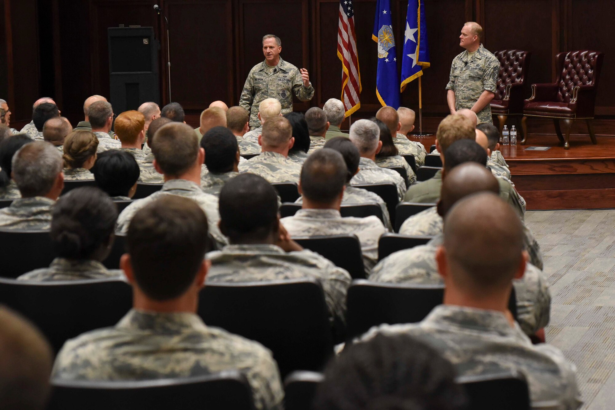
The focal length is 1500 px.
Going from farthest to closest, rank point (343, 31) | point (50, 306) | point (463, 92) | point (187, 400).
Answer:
point (343, 31), point (463, 92), point (50, 306), point (187, 400)

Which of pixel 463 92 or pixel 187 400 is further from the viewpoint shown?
pixel 463 92

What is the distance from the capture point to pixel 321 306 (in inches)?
153

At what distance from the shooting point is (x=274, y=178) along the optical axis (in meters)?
8.45

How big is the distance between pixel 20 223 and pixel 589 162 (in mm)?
8773

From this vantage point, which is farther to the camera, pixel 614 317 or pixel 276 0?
pixel 276 0

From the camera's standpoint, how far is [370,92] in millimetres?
21047

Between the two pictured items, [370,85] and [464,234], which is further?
[370,85]

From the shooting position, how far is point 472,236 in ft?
9.50

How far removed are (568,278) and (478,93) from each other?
618 centimetres

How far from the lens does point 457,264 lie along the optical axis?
293cm

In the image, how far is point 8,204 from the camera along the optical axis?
7.04 meters

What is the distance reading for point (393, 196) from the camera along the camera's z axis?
25.8ft

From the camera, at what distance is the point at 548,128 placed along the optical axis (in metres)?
19.4

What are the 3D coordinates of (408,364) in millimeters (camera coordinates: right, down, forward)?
(108, 171, 1599)

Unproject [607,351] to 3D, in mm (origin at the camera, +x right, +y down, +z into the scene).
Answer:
(1396, 680, 6969)

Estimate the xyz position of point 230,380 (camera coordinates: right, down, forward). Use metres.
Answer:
(-0.13, 0.30, 2.53)

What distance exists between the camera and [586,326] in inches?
302

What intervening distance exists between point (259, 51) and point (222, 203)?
1682cm

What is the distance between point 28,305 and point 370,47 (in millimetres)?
17094

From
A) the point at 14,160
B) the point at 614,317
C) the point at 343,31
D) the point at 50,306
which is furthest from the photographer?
the point at 343,31

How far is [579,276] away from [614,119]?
31.6 feet
